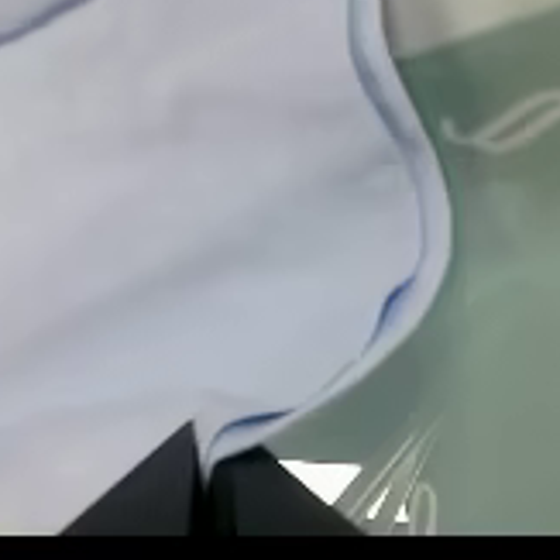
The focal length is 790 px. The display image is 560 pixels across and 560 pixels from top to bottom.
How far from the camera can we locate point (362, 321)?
217 mm

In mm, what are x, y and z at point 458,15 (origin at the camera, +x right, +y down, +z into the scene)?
(38, -57, 175)

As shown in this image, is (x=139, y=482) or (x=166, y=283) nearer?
(x=139, y=482)

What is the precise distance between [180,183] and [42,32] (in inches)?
2.57

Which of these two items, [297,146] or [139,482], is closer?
[139,482]

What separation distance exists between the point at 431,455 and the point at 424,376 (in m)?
0.03

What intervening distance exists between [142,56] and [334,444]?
12.7cm

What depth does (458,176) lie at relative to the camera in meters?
0.19

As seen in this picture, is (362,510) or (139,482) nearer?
(139,482)

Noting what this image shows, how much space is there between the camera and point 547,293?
0.19 metres

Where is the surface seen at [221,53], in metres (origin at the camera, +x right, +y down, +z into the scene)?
(-0.015, -0.060, 0.209)

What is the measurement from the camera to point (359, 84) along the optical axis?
0.631ft

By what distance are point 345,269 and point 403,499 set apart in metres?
0.07

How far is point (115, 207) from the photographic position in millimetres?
244

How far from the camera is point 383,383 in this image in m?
0.22

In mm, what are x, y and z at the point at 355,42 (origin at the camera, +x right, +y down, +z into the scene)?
(18, -56, 189)

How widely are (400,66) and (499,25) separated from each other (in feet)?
0.08

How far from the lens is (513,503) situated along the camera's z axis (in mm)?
218

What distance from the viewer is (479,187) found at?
0.617ft

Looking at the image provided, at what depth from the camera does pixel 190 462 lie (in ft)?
0.54
